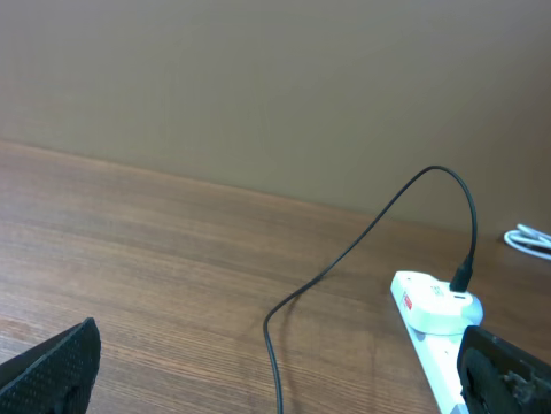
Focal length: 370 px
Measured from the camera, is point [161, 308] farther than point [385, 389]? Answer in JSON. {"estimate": true}
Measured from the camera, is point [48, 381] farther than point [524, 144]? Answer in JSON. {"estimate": false}
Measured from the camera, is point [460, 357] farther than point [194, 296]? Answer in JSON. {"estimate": false}
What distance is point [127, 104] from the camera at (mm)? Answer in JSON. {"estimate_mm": 615}
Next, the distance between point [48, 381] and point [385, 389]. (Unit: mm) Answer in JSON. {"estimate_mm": 295}
